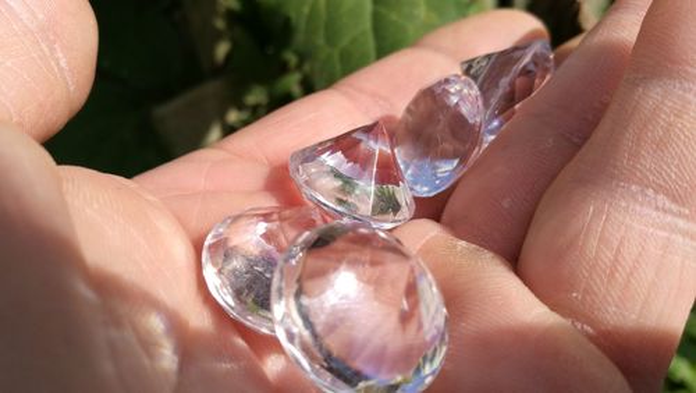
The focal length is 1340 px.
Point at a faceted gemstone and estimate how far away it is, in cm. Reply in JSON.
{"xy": [252, 259], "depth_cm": 16.3}
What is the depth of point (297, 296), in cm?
14.7
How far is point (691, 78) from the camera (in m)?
0.162
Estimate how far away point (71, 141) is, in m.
0.237
